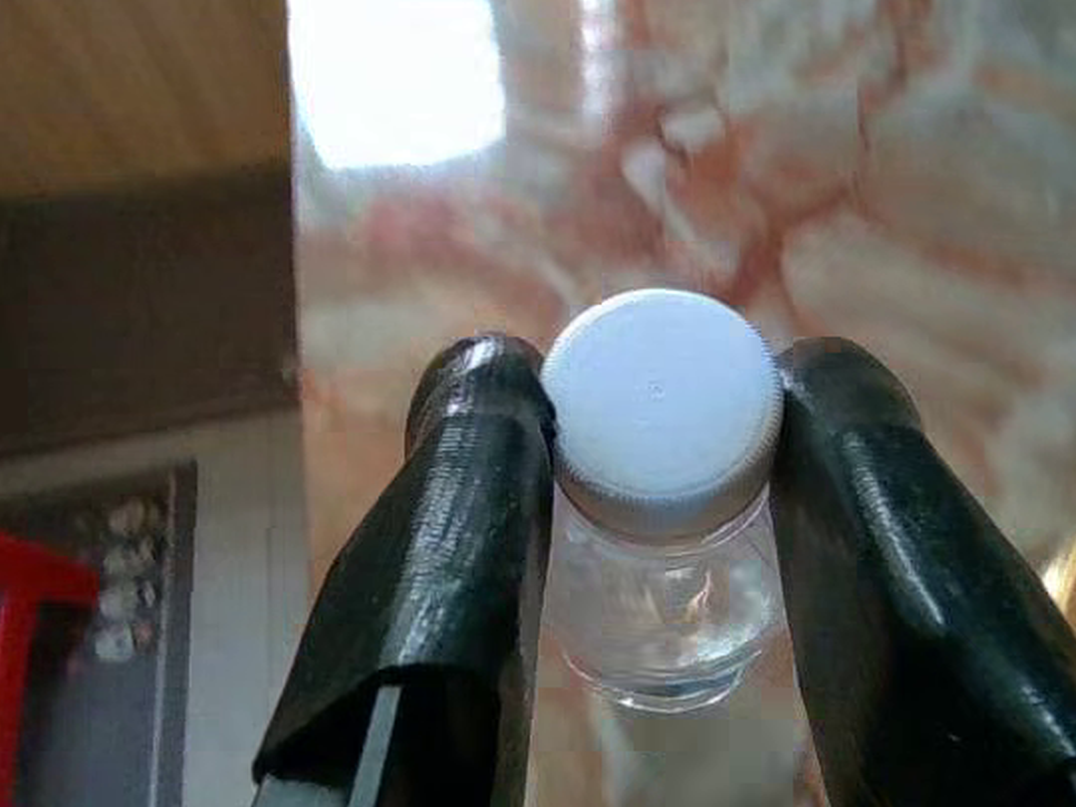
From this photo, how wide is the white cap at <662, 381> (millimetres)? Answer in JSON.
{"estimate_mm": 26}

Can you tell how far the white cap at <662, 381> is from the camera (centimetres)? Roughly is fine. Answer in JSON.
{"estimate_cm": 10}

